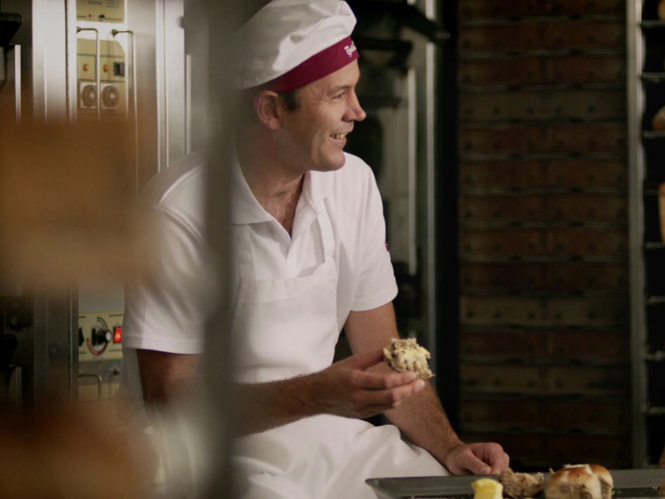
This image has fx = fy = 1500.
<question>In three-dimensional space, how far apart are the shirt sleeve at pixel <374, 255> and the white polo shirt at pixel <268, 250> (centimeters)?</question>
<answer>22.5</answer>
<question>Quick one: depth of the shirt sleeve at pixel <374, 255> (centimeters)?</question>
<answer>219.1</answer>
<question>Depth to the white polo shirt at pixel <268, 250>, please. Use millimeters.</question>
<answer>2003</answer>
